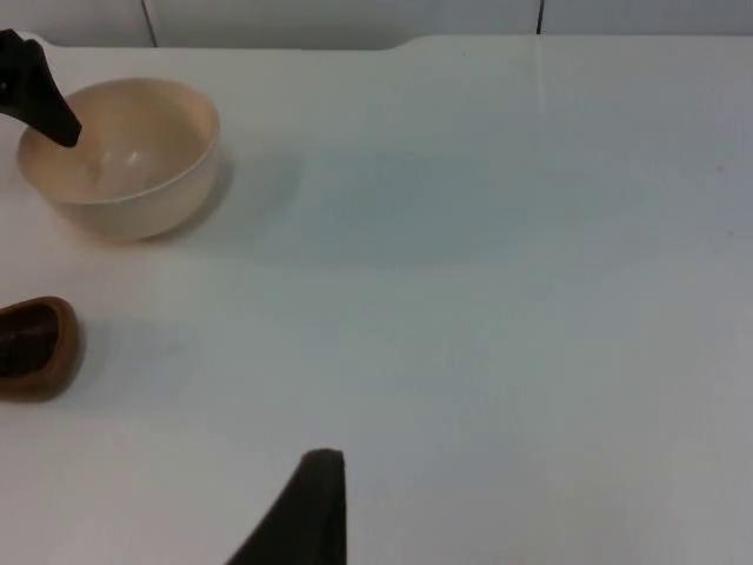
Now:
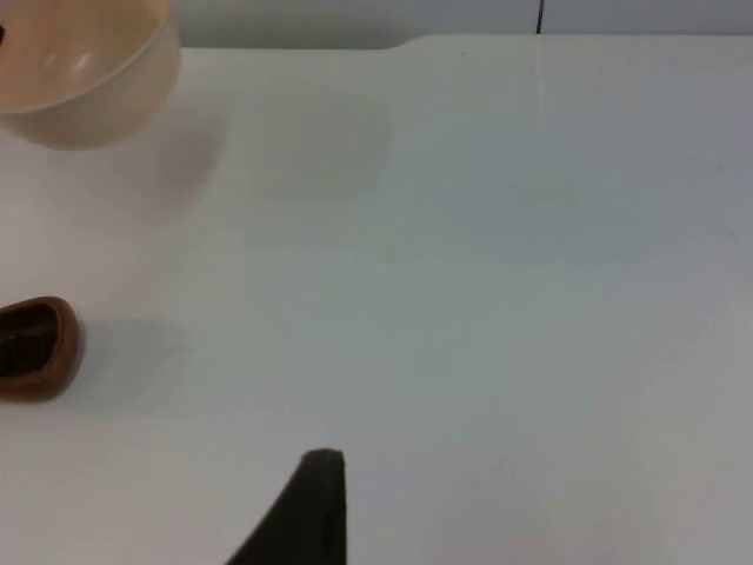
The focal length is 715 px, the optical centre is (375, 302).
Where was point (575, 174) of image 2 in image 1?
[576, 175]
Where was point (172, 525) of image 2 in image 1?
[171, 525]
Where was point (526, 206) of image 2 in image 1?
[526, 206]
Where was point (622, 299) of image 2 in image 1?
[622, 300]
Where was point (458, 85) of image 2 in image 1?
[458, 85]
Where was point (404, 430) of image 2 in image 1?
[403, 430]
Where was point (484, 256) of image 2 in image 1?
[483, 256]
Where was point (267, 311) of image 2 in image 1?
[267, 311]
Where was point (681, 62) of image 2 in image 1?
[682, 62]
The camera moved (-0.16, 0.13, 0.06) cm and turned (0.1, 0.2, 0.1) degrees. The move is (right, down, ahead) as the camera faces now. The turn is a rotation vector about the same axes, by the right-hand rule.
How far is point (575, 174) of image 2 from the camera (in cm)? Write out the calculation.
In image 1: (576, 175)
Lens distortion: small
With the camera's turn undone = (576, 175) rotated by (-0.1, -0.2, -0.1) degrees = (573, 176)
Shift in x = 573 − 575 = -2 px, too small to triangulate
Depth by eye ≈ 58.1 cm
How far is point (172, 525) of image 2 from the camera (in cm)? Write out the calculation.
In image 1: (171, 525)
Lens distortion: small
With the camera's turn undone = (171, 525) rotated by (-0.1, -0.2, -0.1) degrees = (169, 527)
Shift in x = 169 − 172 = -3 px, too small to triangulate
Depth by eye ≈ 40.7 cm
